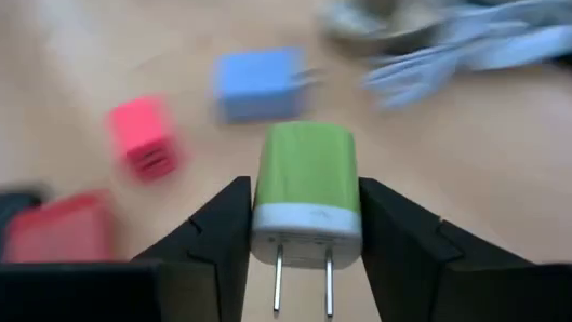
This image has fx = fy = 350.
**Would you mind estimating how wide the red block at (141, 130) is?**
It measures about 3.1cm.

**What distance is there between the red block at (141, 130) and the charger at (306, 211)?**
My estimate is 14.6cm.

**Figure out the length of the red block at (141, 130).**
Somewhere around 4.8cm.

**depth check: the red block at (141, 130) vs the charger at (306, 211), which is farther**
It's the red block.

